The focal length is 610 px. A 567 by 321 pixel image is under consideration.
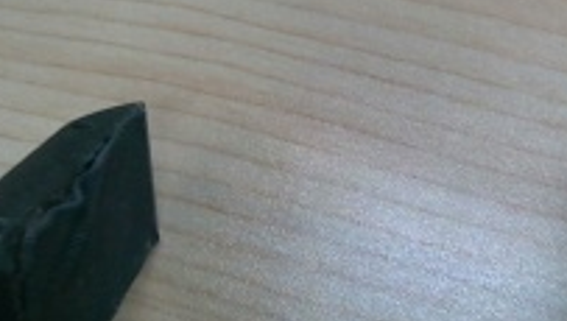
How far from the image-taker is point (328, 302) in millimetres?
98

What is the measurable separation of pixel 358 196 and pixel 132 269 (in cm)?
3.7

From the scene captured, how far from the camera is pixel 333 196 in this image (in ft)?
0.340

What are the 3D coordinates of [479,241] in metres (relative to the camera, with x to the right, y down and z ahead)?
(0.032, 0.013, 0.098)

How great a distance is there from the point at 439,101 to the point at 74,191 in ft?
0.215

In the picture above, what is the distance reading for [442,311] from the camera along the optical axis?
9.5 centimetres

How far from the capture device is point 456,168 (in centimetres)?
10.3

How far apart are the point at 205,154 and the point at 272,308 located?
2.9cm

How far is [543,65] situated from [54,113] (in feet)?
0.298

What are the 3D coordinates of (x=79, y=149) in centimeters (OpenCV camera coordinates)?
(-2.4, -0.2, 7.6)

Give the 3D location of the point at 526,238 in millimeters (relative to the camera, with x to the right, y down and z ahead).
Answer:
(40, 13, 97)

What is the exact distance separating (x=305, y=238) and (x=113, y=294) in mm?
33

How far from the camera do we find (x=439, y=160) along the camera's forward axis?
104mm

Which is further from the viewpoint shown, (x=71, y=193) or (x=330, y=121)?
(x=330, y=121)

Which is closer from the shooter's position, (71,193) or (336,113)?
(71,193)

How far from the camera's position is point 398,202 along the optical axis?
10.2 centimetres

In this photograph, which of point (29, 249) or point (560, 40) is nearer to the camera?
point (29, 249)

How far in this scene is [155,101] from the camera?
0.114 m

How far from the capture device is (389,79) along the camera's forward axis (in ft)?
0.363

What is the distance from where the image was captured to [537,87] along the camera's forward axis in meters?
0.107
